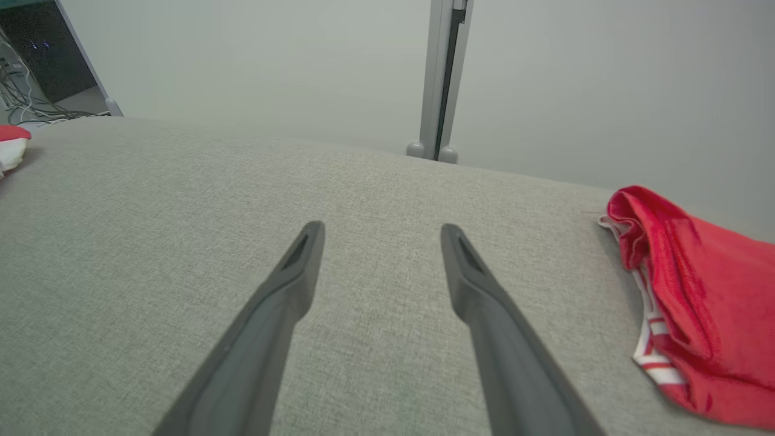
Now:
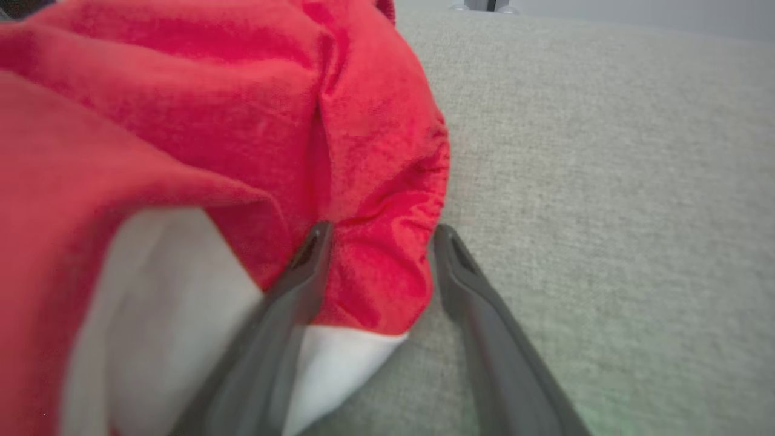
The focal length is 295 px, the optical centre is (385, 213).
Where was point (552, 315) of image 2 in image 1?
[410, 298]
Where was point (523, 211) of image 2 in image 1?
[407, 258]
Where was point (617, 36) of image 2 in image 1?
[480, 181]
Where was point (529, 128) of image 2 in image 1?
[419, 224]
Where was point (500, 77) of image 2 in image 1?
[411, 199]
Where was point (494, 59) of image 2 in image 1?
[411, 189]
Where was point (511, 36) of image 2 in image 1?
[423, 177]
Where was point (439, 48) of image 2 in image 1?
[385, 181]
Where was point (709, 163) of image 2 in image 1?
[499, 243]
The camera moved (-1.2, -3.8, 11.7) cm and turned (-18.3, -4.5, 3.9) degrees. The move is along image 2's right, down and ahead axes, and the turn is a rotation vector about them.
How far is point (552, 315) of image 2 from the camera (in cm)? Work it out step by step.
Same point in image 1: (410, 298)
Lens distortion: small
With the camera's turn undone = (410, 298) rotated by (18.3, 4.5, -3.9) degrees = (435, 199)
Parallax in x = 435 - 552 = -117 px
Pixels from centre = 435 - 385 = 50 px
Depth = (focal length × move right - pixels from centre × move ahead) / parallax = (295 × (-1.2) - 50 × 11.7) / (-117) = (-354 - 585) / (-117) = -939 / (-117) = 8.0 cm
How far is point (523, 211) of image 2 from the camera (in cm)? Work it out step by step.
Same point in image 1: (407, 258)
Lens distortion: small
With the camera's turn undone = (407, 258) rotated by (18.3, 4.5, -3.9) degrees = (431, 161)
Parallax in x = 431 - 523 = -92 px
Pixels from centre = 431 - 385 = 46 px
Depth = (focal length × move right - pixels from centre × move ahead) / parallax = (295 × (-1.2) - 46 × 11.7) / (-92) = (-354 - 538.2) / (-92) = -892.2 / (-92) = 9.7 cm
